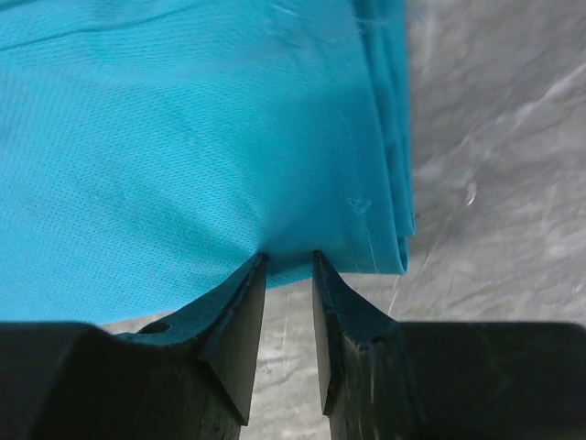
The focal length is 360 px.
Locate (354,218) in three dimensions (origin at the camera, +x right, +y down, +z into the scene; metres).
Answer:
(0.021, 0.000, 0.141)

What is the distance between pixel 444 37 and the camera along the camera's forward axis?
0.355ft

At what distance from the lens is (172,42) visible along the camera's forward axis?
0.354 ft

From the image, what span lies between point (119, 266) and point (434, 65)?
14.4 centimetres

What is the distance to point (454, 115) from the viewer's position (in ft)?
0.396

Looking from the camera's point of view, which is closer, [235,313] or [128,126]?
[235,313]

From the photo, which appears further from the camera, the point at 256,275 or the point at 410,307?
the point at 410,307

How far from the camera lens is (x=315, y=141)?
12.5cm

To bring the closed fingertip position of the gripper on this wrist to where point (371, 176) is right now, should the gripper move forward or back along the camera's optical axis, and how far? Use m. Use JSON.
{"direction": "back", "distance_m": 0.018}

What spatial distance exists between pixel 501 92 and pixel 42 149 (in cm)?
15.9

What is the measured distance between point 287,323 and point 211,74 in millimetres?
113

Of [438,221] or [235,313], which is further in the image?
[438,221]

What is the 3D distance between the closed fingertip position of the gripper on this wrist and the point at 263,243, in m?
0.013

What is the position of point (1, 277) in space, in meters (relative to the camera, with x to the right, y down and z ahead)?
(-0.130, 0.026, 0.155)

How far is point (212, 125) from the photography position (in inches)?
4.87

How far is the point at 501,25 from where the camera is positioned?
10.7 cm

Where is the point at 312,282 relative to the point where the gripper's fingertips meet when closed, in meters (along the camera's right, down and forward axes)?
(0.010, 0.007, -0.005)

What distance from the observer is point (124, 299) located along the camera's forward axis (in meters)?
0.163

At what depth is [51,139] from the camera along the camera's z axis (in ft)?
0.412

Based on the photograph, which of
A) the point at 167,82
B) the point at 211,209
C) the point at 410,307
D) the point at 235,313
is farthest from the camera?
the point at 410,307

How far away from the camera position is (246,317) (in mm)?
105

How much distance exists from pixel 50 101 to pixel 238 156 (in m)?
0.064

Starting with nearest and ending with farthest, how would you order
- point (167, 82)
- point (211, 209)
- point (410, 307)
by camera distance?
point (167, 82) < point (211, 209) < point (410, 307)

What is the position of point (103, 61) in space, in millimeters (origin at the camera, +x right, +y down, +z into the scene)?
(-62, -49, 112)

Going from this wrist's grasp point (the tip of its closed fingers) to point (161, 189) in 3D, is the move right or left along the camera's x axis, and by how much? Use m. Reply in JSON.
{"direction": "left", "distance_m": 0.047}

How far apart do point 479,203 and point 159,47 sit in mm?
125

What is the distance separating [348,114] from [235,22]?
0.044 meters
